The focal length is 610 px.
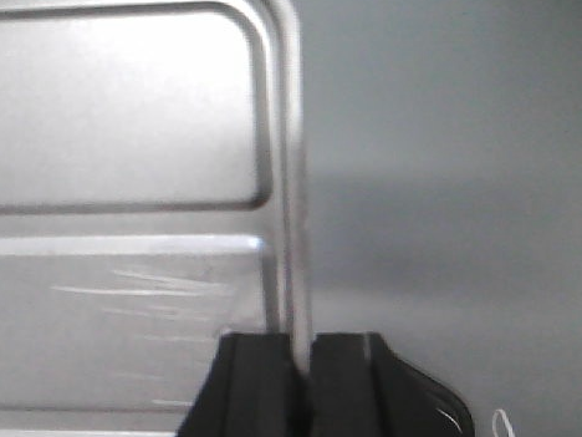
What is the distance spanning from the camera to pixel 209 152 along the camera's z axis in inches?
4.70

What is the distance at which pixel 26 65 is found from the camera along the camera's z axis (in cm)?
12.1

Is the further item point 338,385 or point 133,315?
point 133,315

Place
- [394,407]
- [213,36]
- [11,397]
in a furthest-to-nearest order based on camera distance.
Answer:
1. [11,397]
2. [213,36]
3. [394,407]

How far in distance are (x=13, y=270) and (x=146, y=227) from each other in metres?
0.031

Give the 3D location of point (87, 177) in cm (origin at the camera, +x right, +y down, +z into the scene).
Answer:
(-4.1, -0.8, 12.4)

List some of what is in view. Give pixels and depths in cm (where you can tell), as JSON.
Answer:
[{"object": "table", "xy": [493, 118]}, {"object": "tray", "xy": [83, 293], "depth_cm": 13.0}]

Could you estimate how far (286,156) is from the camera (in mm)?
115

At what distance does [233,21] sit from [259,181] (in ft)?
0.098

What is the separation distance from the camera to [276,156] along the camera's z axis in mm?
116

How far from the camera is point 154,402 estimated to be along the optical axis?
137 mm

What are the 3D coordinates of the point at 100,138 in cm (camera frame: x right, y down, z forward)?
(-3.8, -1.6, 12.2)

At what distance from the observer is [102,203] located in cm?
12.5

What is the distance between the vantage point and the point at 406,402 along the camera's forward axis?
0.087 metres

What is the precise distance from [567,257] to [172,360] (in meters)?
0.884

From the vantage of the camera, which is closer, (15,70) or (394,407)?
(394,407)

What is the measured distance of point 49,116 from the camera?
122 mm

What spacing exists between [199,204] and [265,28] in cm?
3.6
